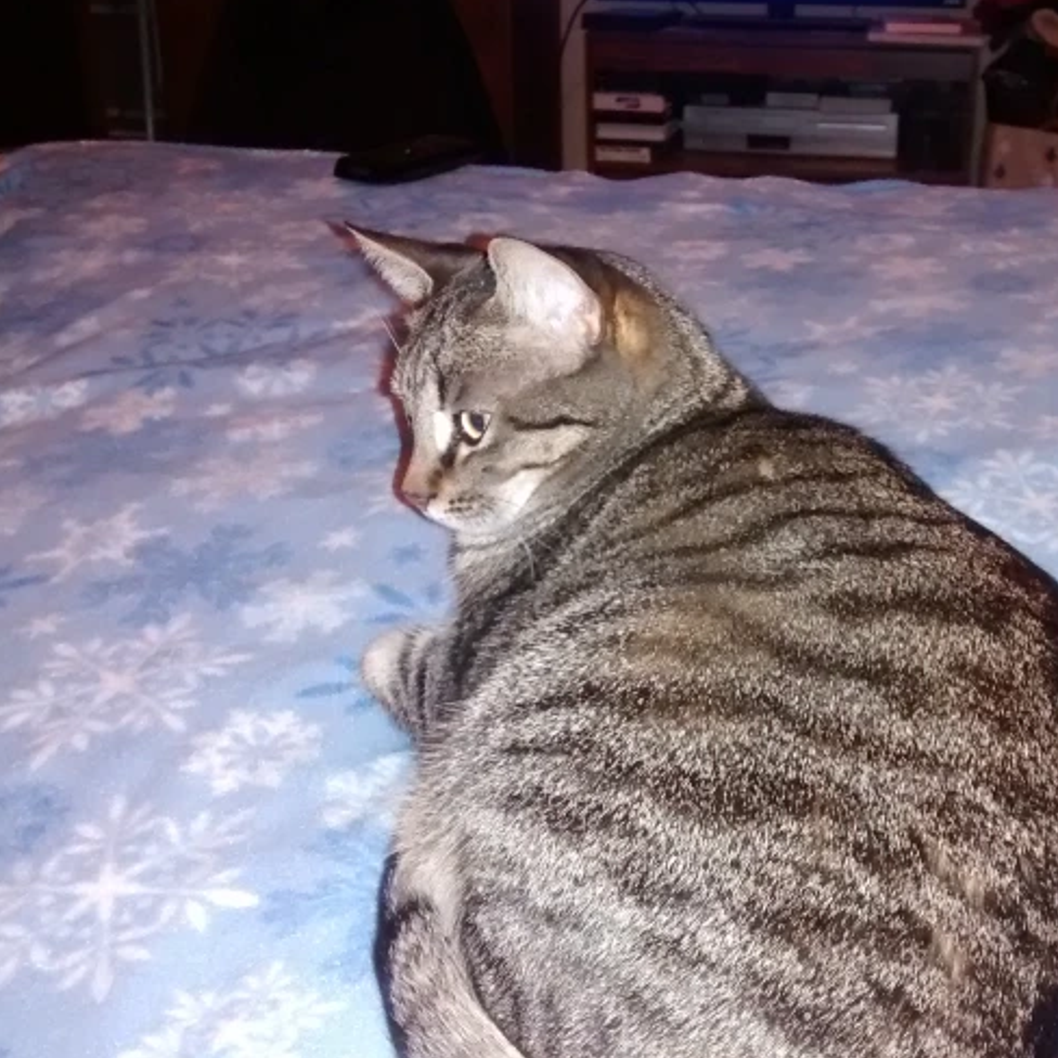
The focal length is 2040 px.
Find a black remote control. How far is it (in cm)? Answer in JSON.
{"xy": [408, 159], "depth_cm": 230.8}
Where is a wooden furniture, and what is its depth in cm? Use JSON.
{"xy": [779, 66], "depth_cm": 350.3}
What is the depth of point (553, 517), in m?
1.61
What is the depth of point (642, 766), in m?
1.36
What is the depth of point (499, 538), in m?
1.63
